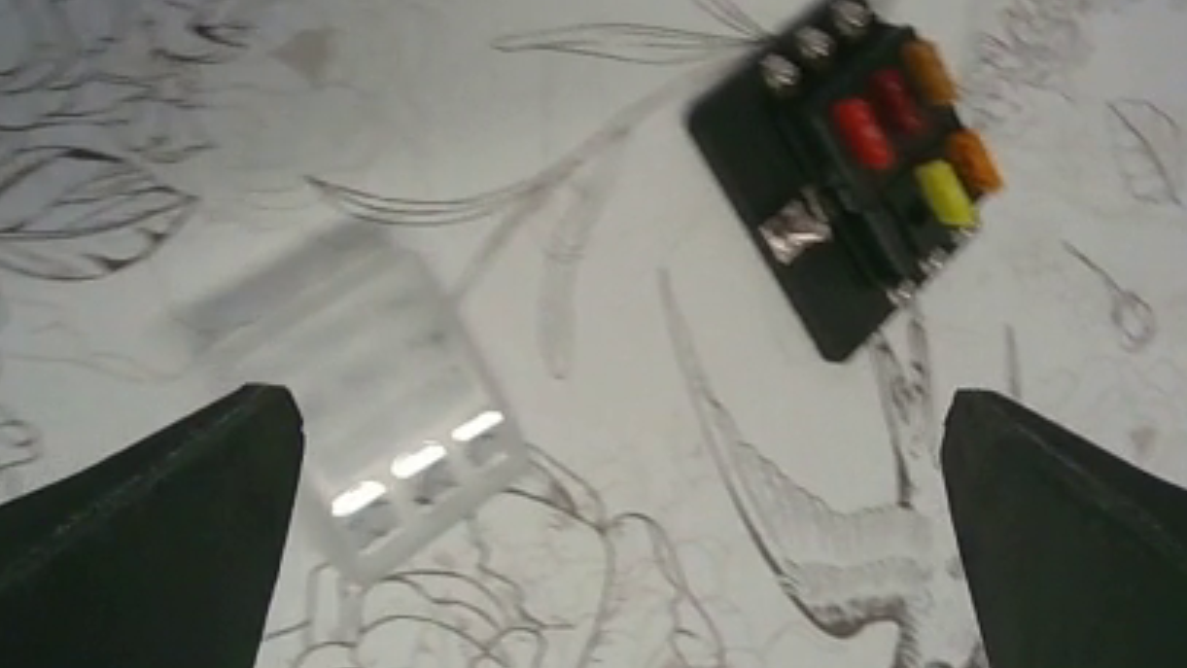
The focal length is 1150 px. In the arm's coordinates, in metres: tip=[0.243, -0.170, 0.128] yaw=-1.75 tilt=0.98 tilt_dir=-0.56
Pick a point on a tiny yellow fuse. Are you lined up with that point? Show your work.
Tiny yellow fuse: pixel (969, 153)
Spot straight below the gripper: (351, 355)
Gap right in the image ≈ 0.167 m
Gap up in the image ≈ 0.052 m
Image right, in the arm's axes = (cos(yaw), sin(yaw)) = (cos(-1.75), sin(-1.75)) = (-0.178, -0.984)
Image up, in the arm's axes = (-sin(yaw), cos(yaw)) = (0.984, -0.178)
Move = gap right · image right + gap up · image up = 0.167 · (-0.178, -0.984) + 0.052 · (0.984, -0.178) = (0.021, -0.174) m
Goal = tip + move = (0.243, -0.170) + (0.021, -0.174) = (0.264, -0.344) m
Distance to move = √(0.021² + (-0.174)²) = 0.175 m
Lined up (within 0.02 m)? 0.175 ≥ 0.02, so no
